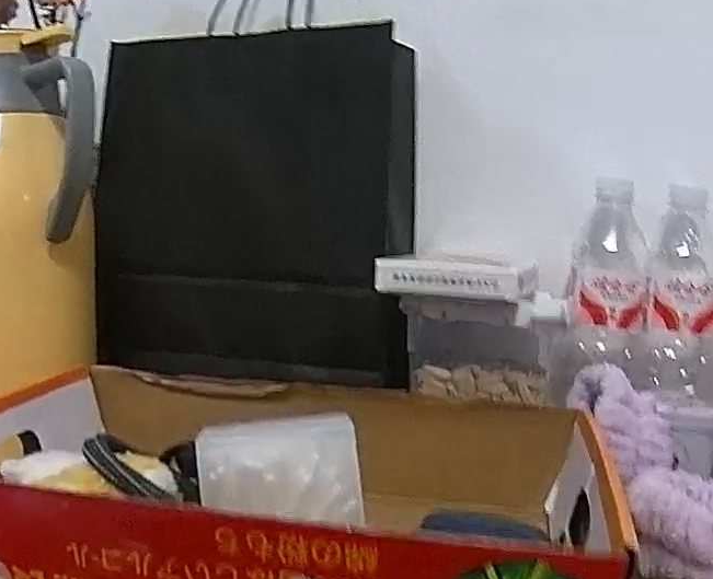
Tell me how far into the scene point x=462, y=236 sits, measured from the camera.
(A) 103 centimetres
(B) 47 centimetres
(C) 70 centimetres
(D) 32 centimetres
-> (C) 70 centimetres
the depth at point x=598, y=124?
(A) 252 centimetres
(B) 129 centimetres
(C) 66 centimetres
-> (C) 66 centimetres
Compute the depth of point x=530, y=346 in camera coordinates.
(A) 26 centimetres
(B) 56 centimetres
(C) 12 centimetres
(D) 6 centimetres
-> (B) 56 centimetres
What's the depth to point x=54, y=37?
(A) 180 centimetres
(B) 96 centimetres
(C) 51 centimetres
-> (C) 51 centimetres
